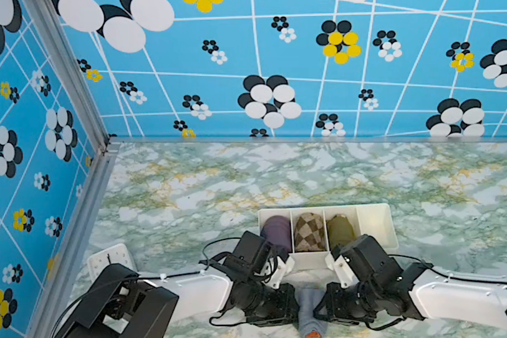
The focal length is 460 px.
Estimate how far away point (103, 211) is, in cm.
108.8
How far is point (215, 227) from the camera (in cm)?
105.9
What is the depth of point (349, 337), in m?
0.894
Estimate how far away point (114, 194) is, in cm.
111.7
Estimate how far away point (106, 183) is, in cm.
114.4
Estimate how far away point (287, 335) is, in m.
0.889
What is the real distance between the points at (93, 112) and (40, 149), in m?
0.216
